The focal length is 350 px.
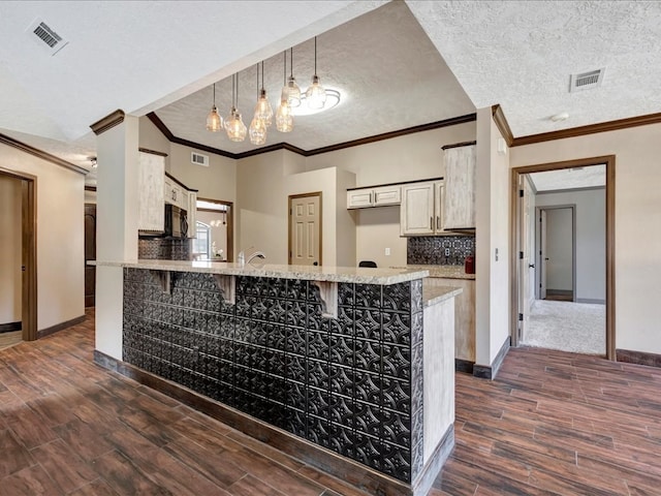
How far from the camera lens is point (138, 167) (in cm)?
356

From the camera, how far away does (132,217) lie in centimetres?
342

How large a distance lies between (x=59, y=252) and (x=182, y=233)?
199 cm

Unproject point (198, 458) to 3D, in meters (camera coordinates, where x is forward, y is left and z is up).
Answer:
(2.04, 0.76, -1.22)

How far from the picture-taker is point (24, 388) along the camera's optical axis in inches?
121

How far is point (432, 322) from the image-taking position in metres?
1.89

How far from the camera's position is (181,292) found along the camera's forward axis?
2.78m

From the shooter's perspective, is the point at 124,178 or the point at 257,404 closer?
the point at 257,404

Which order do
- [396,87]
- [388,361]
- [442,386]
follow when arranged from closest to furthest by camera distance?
[388,361] → [442,386] → [396,87]

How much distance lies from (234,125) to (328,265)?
2548 millimetres

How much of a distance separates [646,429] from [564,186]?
6.44 metres

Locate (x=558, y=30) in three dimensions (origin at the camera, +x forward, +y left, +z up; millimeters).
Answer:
(2182, -1415, 1350)

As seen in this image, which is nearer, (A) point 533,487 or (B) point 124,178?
(A) point 533,487

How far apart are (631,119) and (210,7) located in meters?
4.13

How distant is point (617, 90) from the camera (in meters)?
3.03

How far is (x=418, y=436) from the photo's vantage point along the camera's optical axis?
5.63 feet

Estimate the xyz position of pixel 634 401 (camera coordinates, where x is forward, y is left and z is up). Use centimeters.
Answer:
(280, -243, -122)

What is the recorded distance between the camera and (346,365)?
5.99 feet

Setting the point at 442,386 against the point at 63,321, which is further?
the point at 63,321

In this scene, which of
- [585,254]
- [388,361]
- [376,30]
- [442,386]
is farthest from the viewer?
[585,254]

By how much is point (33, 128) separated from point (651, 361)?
707 centimetres

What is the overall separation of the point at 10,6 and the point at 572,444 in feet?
15.8

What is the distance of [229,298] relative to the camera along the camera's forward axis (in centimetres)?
234
